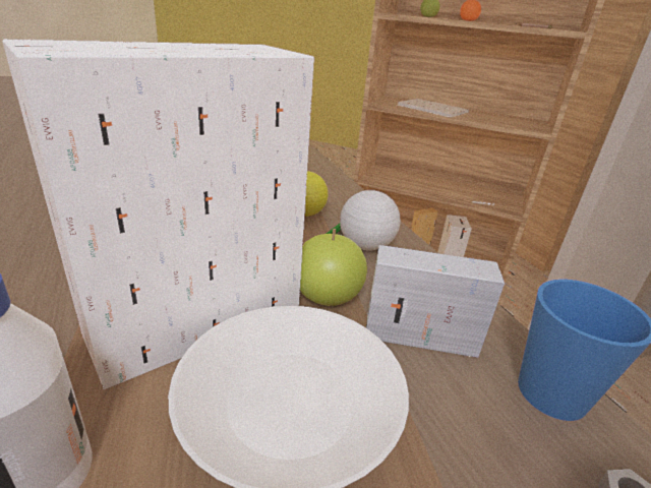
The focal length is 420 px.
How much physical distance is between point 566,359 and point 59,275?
421mm

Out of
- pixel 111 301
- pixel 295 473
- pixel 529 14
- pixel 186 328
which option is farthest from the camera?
pixel 529 14

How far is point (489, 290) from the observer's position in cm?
30.6

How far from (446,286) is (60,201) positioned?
0.250m

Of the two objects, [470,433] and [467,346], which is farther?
[467,346]

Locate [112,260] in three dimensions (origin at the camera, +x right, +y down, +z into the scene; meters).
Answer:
(-0.125, 0.010, 0.246)

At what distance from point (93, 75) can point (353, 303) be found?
26.8 centimetres

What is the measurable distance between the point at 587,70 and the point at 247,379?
216.0 cm

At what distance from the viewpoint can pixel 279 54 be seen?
10.39 inches

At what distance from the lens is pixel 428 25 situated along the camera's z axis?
1.458 meters

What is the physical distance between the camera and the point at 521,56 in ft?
4.559

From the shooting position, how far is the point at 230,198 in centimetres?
27.7

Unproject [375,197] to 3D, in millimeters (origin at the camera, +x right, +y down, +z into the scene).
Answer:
(53, -49, 443)

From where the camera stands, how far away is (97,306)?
25.3 cm

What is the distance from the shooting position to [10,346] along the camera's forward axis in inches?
6.97

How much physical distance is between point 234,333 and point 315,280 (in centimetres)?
7.9

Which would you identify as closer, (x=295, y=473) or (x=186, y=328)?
(x=295, y=473)

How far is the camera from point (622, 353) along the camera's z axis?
24.8cm

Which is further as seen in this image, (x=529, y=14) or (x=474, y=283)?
(x=529, y=14)

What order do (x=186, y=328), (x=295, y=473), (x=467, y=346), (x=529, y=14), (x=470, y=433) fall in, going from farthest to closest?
(x=529, y=14)
(x=467, y=346)
(x=186, y=328)
(x=470, y=433)
(x=295, y=473)

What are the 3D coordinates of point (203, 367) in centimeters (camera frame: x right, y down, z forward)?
(-8.3, 8.4, 28.5)

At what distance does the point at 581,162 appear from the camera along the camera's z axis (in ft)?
6.354

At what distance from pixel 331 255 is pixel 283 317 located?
6.4cm
